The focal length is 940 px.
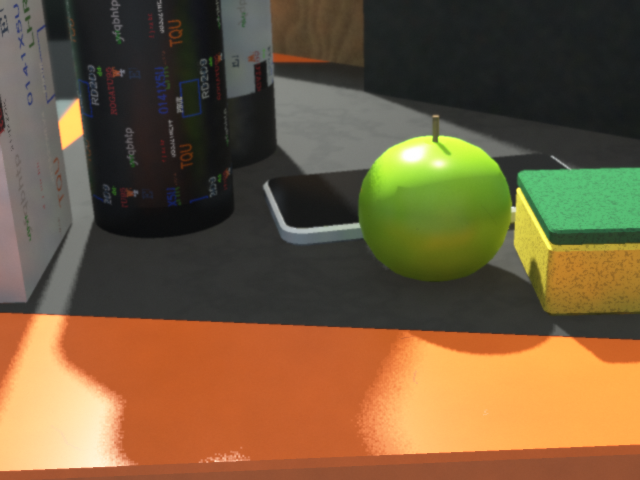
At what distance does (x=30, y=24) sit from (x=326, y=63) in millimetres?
389

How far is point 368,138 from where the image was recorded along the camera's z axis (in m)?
0.565

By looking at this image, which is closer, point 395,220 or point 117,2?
point 395,220

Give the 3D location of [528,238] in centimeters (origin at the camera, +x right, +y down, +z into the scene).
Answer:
(8.3, -0.1, 37.6)

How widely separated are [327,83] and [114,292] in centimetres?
35.5

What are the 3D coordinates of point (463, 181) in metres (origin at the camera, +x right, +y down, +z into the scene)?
(0.053, -0.022, 0.350)

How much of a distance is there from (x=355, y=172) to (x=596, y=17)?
0.583 ft

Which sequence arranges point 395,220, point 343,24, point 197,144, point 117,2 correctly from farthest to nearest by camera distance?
point 343,24 → point 197,144 → point 117,2 → point 395,220

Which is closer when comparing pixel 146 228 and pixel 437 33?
pixel 146 228

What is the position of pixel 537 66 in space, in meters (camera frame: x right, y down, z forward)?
(0.132, -0.106, 0.575)

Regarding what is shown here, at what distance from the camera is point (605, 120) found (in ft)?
1.827

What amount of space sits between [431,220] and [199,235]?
0.128 metres

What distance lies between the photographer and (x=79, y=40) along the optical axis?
40.7cm

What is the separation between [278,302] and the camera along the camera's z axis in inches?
14.47

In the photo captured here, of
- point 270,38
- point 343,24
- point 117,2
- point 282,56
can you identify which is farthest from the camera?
point 282,56

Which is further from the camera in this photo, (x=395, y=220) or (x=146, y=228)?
(x=146, y=228)

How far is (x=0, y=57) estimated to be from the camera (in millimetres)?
351

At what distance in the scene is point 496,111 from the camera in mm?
603

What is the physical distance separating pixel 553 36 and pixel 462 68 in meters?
0.068

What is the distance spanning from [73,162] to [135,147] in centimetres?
13.8

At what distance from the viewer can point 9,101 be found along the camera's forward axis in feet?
1.182

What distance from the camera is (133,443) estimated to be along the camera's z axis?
28.4 cm

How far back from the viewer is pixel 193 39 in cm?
40.6
